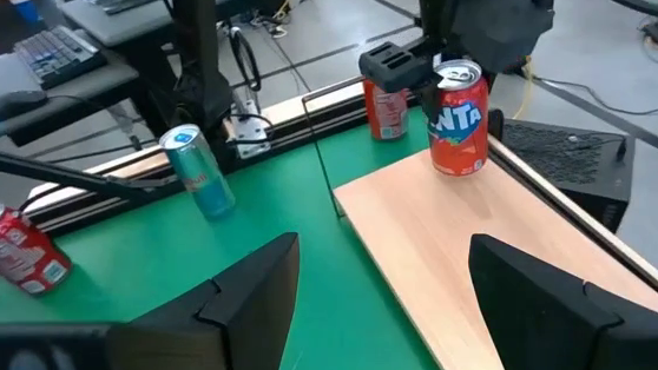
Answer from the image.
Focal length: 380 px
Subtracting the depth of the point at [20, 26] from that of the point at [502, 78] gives -0.69 m.
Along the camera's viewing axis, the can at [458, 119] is 0.39 m out.
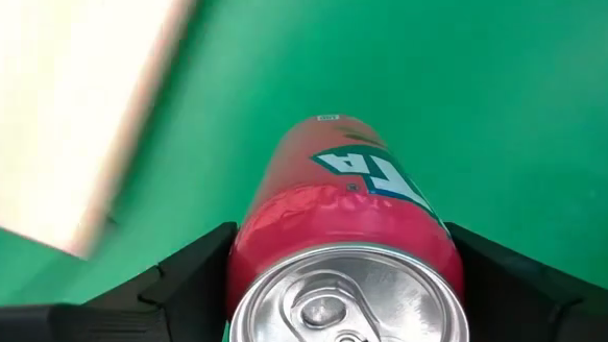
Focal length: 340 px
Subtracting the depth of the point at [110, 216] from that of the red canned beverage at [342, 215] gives -0.18 m.
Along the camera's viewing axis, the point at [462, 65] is 0.25 m out.
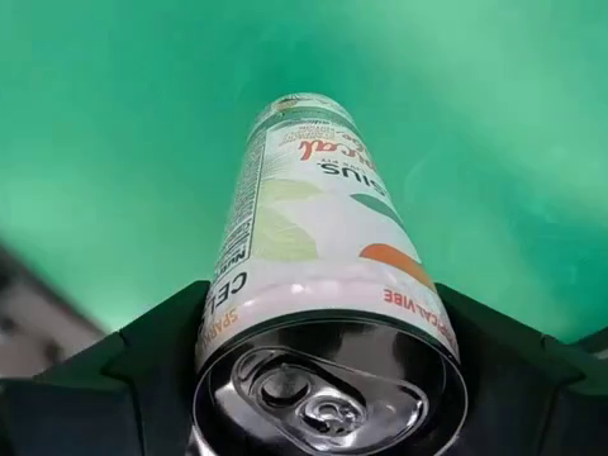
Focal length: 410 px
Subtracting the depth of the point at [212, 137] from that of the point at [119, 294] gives 0.05 m.
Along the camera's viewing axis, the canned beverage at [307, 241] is 0.09 m out.
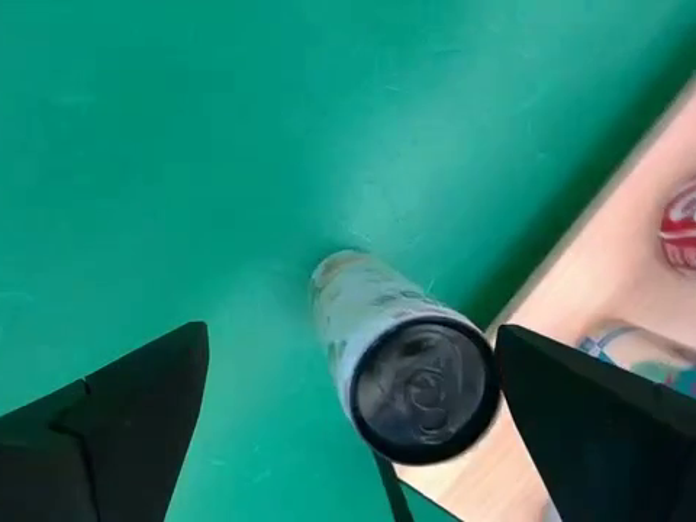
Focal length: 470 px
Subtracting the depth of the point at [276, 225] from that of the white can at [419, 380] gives -0.13 m.
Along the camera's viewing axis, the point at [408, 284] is 0.22 m out.
